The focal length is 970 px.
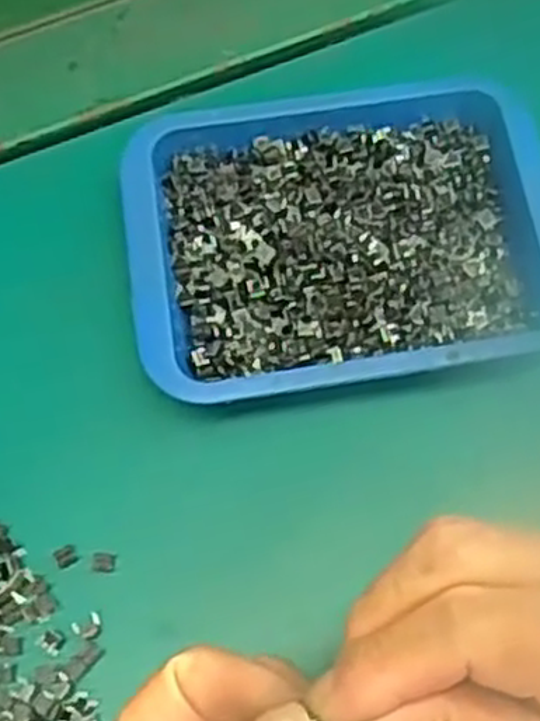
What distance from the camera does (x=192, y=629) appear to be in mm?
323

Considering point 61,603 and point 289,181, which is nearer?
point 61,603

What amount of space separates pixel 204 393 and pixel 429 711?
0.150 m

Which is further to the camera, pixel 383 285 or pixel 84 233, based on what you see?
pixel 84 233

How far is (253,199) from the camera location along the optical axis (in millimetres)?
368

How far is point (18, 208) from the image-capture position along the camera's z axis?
401 mm

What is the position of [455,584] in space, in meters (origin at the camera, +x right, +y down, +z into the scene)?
(0.040, 0.048, 0.207)

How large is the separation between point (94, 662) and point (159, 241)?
0.485ft

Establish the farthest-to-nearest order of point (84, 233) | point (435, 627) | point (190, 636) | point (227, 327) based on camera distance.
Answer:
point (84, 233) > point (227, 327) > point (190, 636) > point (435, 627)

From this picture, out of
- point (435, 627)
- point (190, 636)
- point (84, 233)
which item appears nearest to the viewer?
point (435, 627)

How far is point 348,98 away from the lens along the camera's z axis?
388 millimetres

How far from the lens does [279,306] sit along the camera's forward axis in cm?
35.4

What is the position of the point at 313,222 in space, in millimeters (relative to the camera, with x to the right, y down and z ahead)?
(16, -51, 362)

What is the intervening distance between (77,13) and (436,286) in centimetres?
19.6

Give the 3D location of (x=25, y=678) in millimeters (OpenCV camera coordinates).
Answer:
(-79, 103, 321)

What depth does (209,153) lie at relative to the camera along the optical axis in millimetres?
382

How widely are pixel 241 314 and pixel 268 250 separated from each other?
0.086 feet

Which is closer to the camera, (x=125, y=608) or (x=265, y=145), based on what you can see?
(x=125, y=608)

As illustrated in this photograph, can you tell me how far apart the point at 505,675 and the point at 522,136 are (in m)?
0.229

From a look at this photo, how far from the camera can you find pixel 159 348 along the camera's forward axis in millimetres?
341

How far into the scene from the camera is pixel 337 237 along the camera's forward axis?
1.179ft

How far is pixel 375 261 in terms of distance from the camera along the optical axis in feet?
1.168

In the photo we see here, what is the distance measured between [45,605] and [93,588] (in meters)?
0.016
